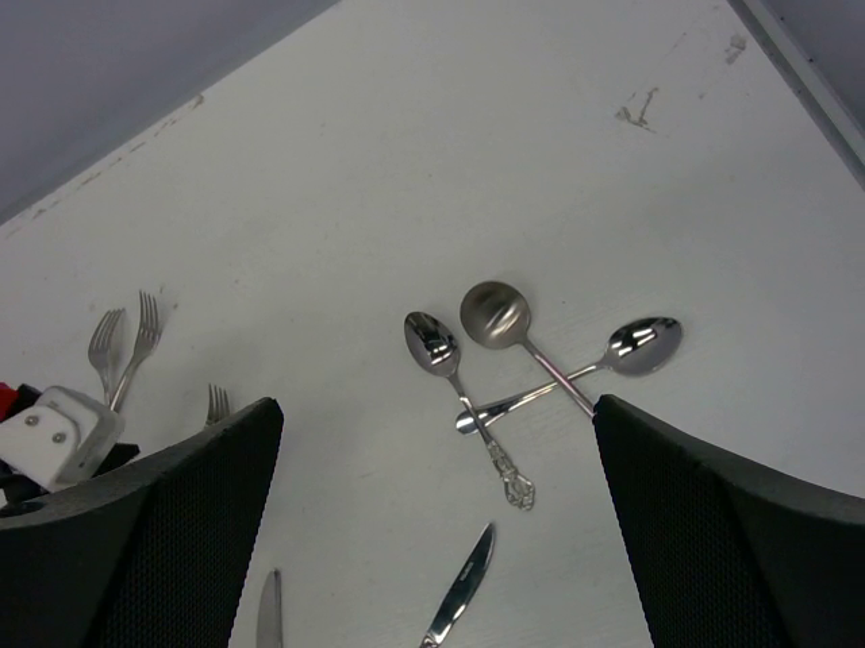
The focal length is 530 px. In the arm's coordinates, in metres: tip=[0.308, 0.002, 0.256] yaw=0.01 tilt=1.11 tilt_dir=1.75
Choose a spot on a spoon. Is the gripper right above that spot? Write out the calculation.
Spoon: at (434, 347)
Going straight down, the gripper lands at: (555, 424)
Gap right in the picture ≈ -0.081 m
Gap up in the picture ≈ 0.056 m
Picture right, in the arm's axes = (cos(yaw), sin(yaw)) = (cos(0.01), sin(0.01)) = (1.000, 0.010)
Picture up, in the arm's axes = (-sin(yaw), cos(yaw)) = (-0.010, 1.000)
Move = gap right × picture right + gap up × picture up = -0.081 × (1.000, 0.010) + 0.056 × (-0.010, 1.000) = (-0.082, 0.055) m
Target = tip + move = (0.308, 0.002) + (-0.082, 0.055) = (0.226, 0.057) m
Distance to move = √((-0.082)² + 0.055²) = 0.099 m
Lined up (within 0.02 m)? 0.099 ≥ 0.02, so no
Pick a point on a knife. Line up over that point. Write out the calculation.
Knife: at (473, 573)
Going straight down, the gripper lands at: (555, 424)
Gap right in the picture ≈ -0.062 m
Gap up in the picture ≈ -0.103 m
Picture right, in the arm's axes = (cos(yaw), sin(yaw)) = (cos(0.01), sin(0.01)) = (1.000, 0.010)
Picture up, in the arm's axes = (-sin(yaw), cos(yaw)) = (-0.010, 1.000)
Move = gap right × picture right + gap up × picture up = -0.062 × (1.000, 0.010) + (-0.103) × (-0.010, 1.000) = (-0.061, -0.104) m
Target = tip + move = (0.308, 0.002) + (-0.061, -0.104) = (0.247, -0.102) m
Distance to move = √((-0.061)² + (-0.104)²) = 0.121 m
Lined up before the move (within 0.02 m)? 0.121 ≥ 0.02, so no
